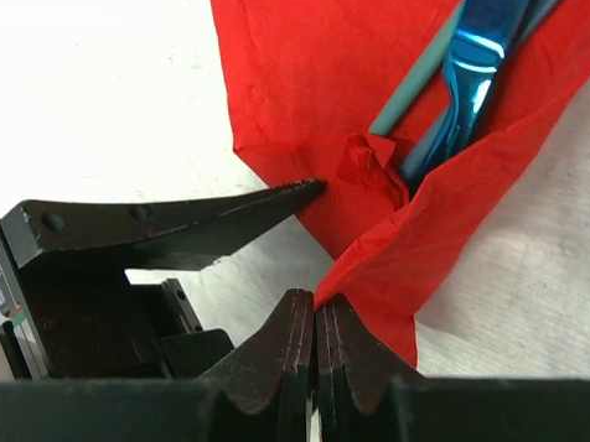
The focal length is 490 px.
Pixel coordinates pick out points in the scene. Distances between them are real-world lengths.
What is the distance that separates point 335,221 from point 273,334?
0.129 meters

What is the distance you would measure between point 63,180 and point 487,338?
36.4 cm

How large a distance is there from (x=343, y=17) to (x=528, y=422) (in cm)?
18.9

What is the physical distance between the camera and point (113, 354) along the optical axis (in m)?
0.169

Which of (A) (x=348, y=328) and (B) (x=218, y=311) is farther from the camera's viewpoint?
(B) (x=218, y=311)

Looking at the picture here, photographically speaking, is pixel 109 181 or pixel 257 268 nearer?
pixel 257 268

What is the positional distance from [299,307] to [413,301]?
3.44 inches

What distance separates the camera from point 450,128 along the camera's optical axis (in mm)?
171

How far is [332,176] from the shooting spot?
0.220m

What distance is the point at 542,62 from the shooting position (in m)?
0.151

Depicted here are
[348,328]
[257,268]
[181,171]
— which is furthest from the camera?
[181,171]

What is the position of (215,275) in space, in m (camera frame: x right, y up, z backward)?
(-0.050, -0.034, -0.309)

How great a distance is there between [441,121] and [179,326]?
0.481ft

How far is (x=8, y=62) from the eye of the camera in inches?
16.72

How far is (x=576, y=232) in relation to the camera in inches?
6.26

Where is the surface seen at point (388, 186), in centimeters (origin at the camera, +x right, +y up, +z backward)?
(3.8, 1.4, -19.8)

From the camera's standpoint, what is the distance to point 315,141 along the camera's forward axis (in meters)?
0.223

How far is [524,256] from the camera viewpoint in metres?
0.174

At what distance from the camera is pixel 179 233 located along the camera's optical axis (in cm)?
19.0

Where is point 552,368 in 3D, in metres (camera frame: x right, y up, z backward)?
(0.097, -0.056, -0.178)

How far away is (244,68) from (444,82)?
10.5 cm

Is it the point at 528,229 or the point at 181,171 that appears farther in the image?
the point at 181,171

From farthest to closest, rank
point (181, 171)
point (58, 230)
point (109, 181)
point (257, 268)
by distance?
1. point (109, 181)
2. point (181, 171)
3. point (257, 268)
4. point (58, 230)
